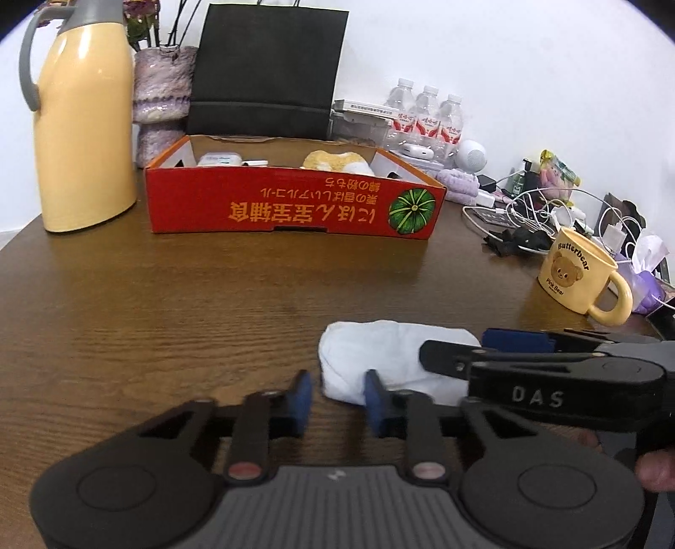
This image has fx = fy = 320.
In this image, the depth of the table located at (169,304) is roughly 20.1 centimetres.
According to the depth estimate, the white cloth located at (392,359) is 17.3 centimetres from the camera.
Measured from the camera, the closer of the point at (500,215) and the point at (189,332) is the point at (189,332).
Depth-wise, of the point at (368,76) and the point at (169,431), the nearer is the point at (169,431).
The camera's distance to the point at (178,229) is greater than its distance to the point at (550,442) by 21.7 centimetres.
